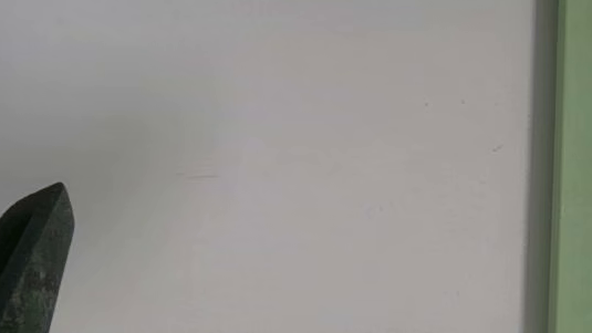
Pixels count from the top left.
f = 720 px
Q: depth of the spot at 175,89
Tell me briefly.
A: Roughly 306 millimeters from the viewpoint.
Q: Is the spot at 45,101 more distant from the camera than 700 millimeters? True or false?
A: false
Q: How long would a straight line from the spot at 250,209 to the spot at 142,63 be? Tell me briefly.
A: It comes to 77 millimeters.
Q: How far into the scene is the spot at 465,93, counting from the camera? Tell me briefly.
A: 318 millimeters, roughly.
Q: Can you measure the spot at 27,64 to the spot at 45,101? Tell me briefly.
A: Approximately 18 millimeters.
